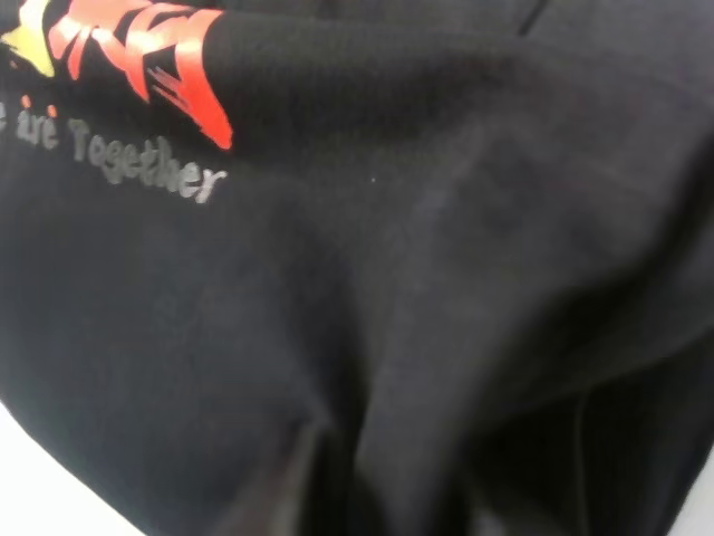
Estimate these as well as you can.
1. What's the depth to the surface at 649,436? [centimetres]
approximately 12.2 centimeters
